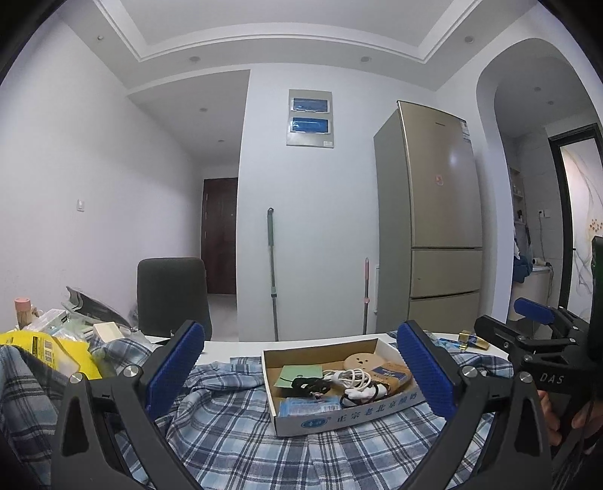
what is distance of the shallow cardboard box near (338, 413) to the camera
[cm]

22.7 centimeters.

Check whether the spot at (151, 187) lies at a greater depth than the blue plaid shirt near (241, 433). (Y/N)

Y

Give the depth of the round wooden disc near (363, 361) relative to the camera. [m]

I'd estimate 0.390 meters.

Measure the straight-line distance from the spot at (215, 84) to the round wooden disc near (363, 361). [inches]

I get 90.4 inches.

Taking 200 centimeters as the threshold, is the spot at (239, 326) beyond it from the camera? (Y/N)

N

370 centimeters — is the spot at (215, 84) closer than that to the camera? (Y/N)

Y

